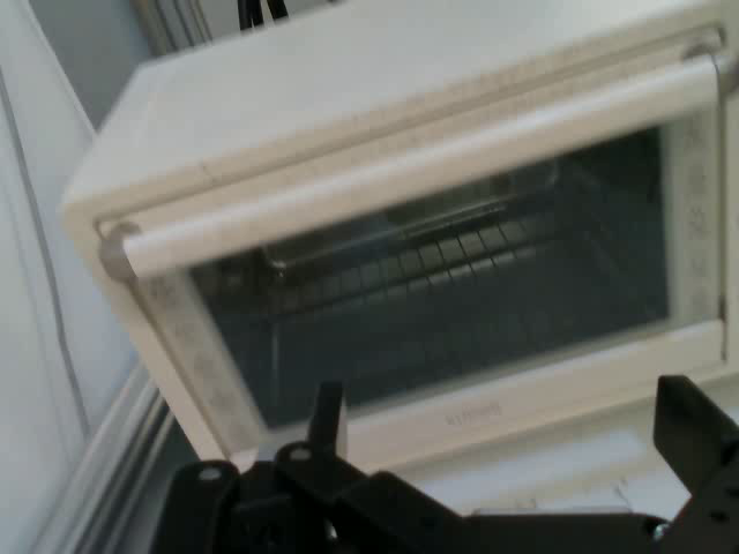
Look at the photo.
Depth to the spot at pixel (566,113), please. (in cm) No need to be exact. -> Maybe 41 cm.
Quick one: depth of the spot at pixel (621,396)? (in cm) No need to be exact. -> Close to 55 cm.
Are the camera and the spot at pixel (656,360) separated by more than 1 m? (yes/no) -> No.
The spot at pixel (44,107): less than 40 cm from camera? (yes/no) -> No.
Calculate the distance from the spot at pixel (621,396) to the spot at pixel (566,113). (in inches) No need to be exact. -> That's roughly 10 in.
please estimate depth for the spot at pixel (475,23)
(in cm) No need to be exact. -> Roughly 50 cm.
